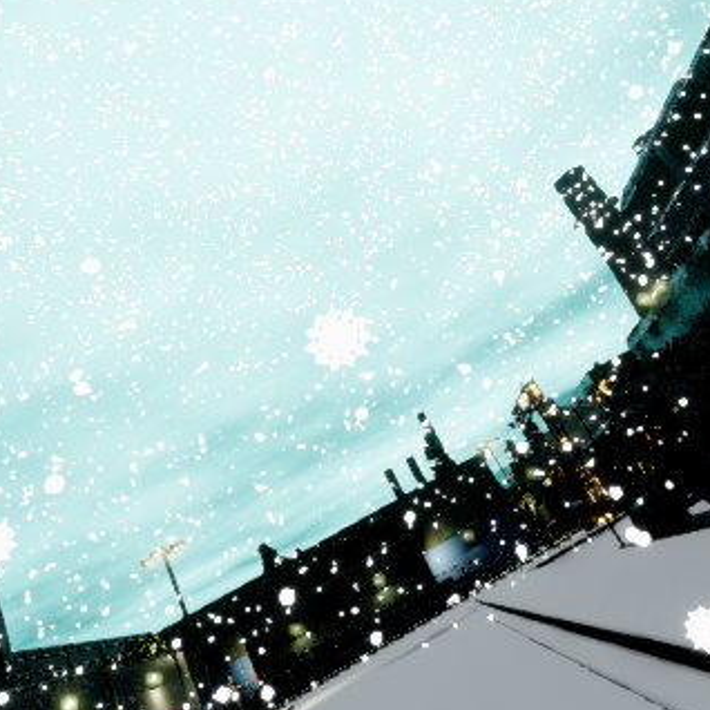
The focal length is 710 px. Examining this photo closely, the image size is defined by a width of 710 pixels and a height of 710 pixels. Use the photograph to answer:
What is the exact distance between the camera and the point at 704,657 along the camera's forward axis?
5.37 meters

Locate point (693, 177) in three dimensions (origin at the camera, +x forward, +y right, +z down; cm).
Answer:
(3505, 1737, -922)

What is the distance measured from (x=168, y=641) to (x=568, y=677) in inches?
2836

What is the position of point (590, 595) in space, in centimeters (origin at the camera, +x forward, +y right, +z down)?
(1242, 400, 393)

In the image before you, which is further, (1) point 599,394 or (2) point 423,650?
(1) point 599,394

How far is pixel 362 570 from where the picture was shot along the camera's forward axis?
65443 mm

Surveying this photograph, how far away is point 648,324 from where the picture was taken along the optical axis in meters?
13.2

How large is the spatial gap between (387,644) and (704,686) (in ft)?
182

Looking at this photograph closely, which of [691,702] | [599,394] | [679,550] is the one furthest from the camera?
[599,394]

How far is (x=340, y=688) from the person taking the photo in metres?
35.9

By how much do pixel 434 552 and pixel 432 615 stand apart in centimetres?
1305

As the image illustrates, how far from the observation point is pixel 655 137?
3765cm

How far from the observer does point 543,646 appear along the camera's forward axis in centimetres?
1203

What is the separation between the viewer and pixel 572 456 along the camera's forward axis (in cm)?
4363

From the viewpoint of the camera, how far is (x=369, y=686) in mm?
26155

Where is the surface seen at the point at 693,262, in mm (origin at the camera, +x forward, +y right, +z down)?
(10454, 5108, -1443)

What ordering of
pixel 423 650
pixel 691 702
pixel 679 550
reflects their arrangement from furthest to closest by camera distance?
pixel 423 650 → pixel 679 550 → pixel 691 702

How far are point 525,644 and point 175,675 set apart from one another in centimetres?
2847

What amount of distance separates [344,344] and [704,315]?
11.2 meters

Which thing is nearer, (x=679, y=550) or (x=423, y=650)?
(x=679, y=550)

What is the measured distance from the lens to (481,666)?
14108 mm

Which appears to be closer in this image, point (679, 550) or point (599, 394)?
point (679, 550)

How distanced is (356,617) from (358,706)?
4521cm
